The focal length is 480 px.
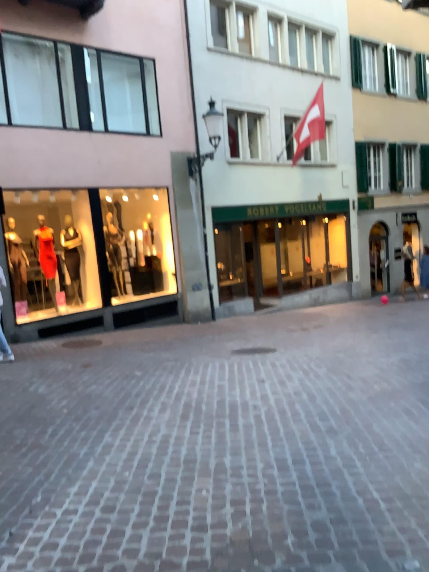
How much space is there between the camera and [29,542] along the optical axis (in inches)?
95.1

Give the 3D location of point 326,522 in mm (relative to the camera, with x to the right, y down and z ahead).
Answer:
(575, 1240, 2436)

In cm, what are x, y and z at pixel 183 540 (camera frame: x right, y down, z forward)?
(-15, 129, 236)

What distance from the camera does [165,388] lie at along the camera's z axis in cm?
483

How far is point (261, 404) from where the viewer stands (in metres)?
4.30

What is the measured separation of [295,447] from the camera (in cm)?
337

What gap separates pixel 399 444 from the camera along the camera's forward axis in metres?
3.37

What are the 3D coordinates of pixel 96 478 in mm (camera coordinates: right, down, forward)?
(-750, 1267, 3049)

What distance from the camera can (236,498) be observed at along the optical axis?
8.90 ft

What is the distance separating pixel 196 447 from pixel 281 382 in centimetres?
166

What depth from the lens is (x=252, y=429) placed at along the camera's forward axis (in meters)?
3.74

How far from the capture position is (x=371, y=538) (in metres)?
2.30

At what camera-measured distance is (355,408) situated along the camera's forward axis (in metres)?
4.10

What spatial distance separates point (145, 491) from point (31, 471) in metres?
0.89
